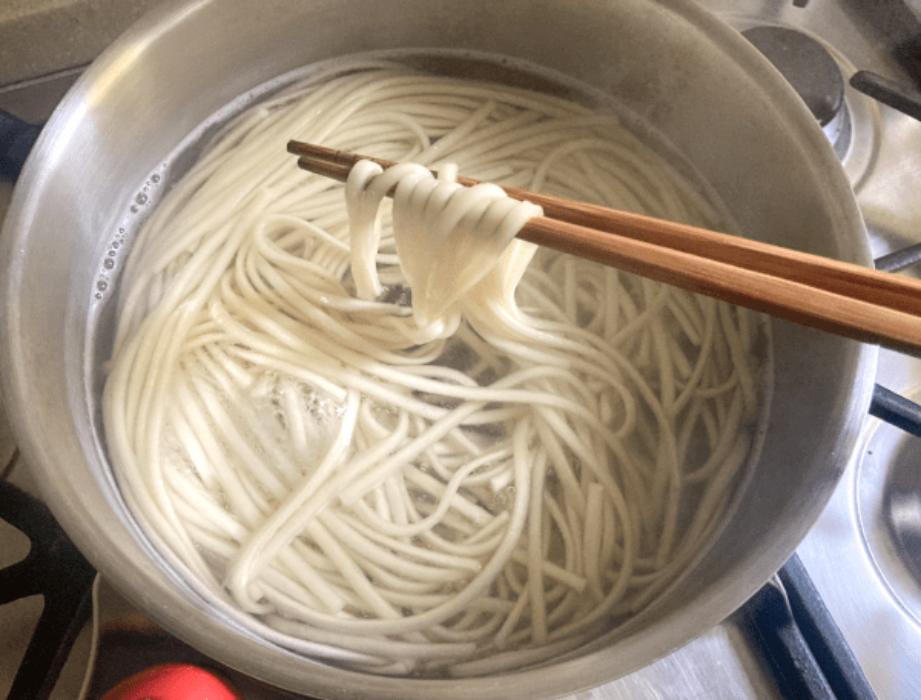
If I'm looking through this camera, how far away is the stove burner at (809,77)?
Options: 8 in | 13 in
13 in
